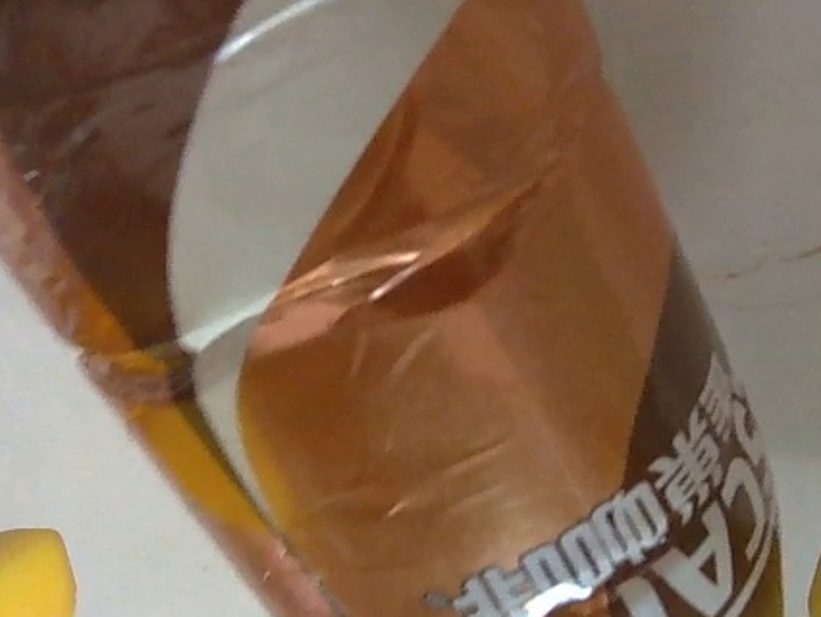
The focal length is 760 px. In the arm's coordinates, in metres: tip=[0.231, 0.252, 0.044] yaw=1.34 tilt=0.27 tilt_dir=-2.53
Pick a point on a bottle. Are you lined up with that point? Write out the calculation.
Bottle: at (455, 321)
Spot straight below the gripper: (442, 571)
Error right in the picture ~ 0.004 m
Error up in the picture ~ 0.040 m
Picture right, in the arm's axes = (cos(yaw), sin(yaw)) = (cos(1.34), sin(1.34)) = (0.229, 0.973)
Picture up, in the arm's axes = (-sin(yaw), cos(yaw)) = (-0.973, 0.229)
Move = error right * picture right + error up * picture up = 0.004 * (0.229, 0.973) + 0.040 * (-0.973, 0.229) = (-0.038, 0.013) m
Goal = tip + move = (0.231, 0.252) + (-0.038, 0.013) = (0.193, 0.265) m
Distance to move = sqrt((-0.038)**2 + 0.013**2) = 0.040 m
Lined up (within 0.02 m)? 0.040 >= 0.02, so no
